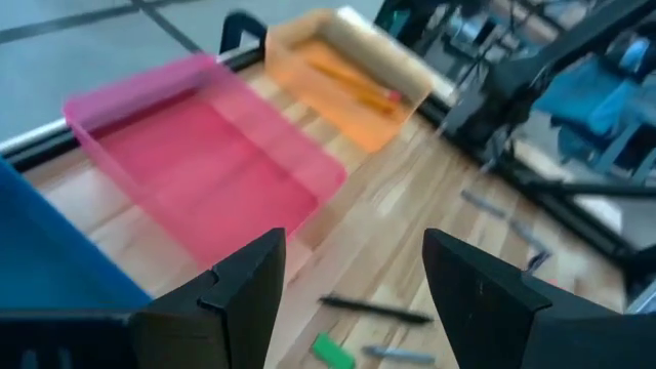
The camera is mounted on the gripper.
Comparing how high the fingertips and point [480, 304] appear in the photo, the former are higher.
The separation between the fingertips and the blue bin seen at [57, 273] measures 324 mm.
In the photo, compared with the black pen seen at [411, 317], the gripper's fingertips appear higher.
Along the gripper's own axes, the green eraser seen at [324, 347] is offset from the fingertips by 17 mm left, 216 mm down and 167 mm forward.
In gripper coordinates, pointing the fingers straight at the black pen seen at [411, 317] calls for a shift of 85 mm right and 223 mm down.
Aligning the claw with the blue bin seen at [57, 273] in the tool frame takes 258 mm left and 119 mm down.
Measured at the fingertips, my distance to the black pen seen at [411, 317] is 325 mm.
